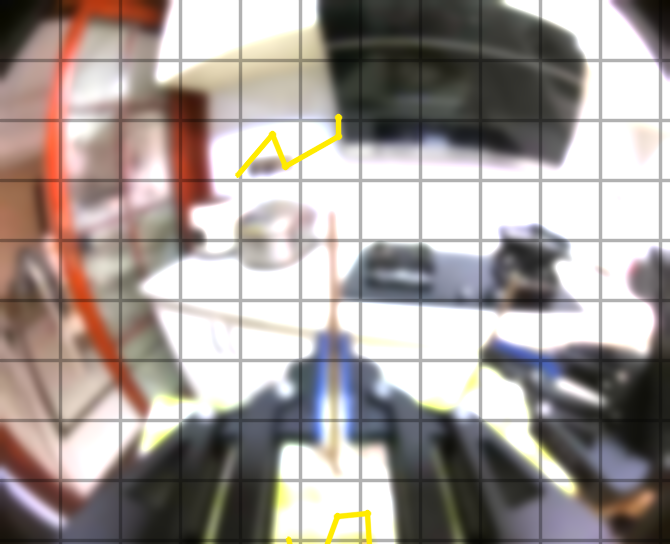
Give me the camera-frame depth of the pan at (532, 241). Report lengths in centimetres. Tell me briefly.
Depth: 61.9 cm.
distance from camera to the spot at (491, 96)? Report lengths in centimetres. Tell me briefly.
Its depth is about 56.8 cm.
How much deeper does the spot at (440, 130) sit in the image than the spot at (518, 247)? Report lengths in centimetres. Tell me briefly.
Close to 9.8 cm.
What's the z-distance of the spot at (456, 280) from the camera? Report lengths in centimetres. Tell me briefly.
72.0 cm from the camera.
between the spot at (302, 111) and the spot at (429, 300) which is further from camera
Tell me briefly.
The spot at (302, 111) is farther.
